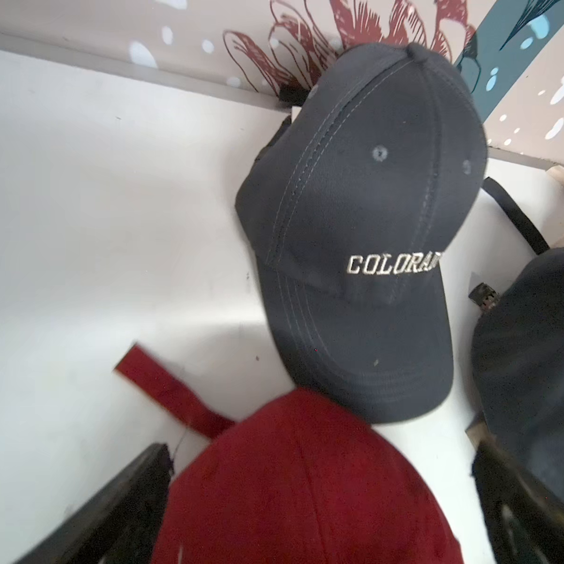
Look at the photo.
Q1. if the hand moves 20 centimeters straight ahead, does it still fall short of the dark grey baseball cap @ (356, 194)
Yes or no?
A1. no

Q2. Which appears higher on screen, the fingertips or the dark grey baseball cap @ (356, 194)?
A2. The dark grey baseball cap @ (356, 194) is higher in the shot.

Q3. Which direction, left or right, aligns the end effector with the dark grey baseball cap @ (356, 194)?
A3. Hmm, right.

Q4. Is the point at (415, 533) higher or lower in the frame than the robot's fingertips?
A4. The point at (415, 533) is lower in the frame.

